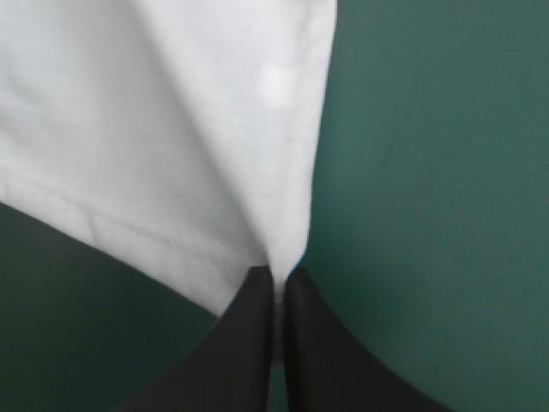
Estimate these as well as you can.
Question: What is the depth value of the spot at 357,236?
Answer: 20.1 centimetres

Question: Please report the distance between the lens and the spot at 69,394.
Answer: 20.7 centimetres

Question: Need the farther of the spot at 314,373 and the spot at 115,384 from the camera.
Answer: the spot at 115,384

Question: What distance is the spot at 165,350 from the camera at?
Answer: 20.7 centimetres

